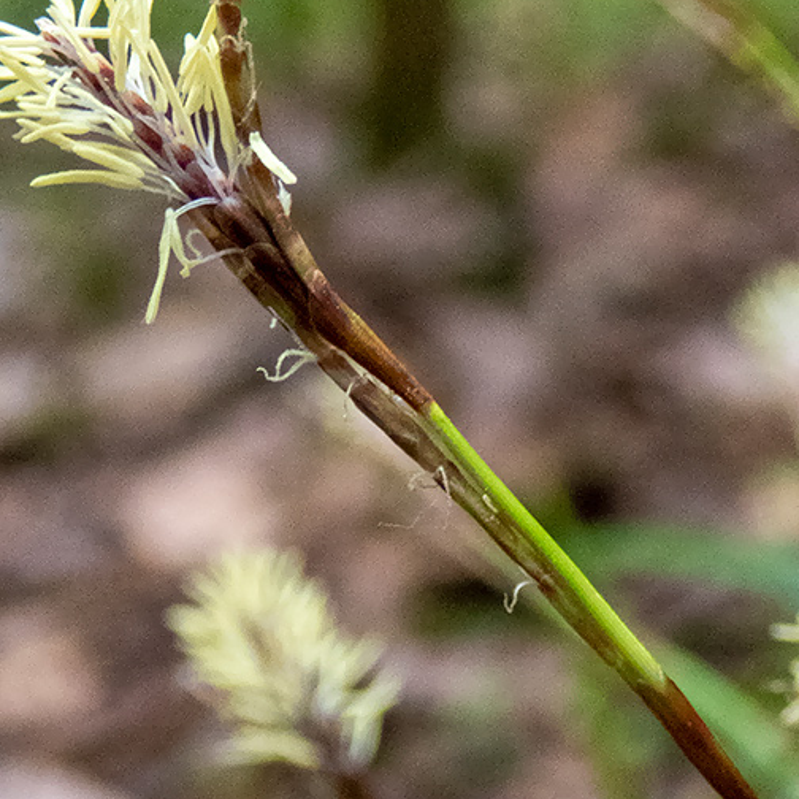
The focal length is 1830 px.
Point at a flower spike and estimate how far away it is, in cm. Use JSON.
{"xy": [124, 97], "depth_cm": 7.9}
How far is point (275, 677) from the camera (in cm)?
12.1
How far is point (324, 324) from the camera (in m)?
0.08
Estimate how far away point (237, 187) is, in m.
0.08
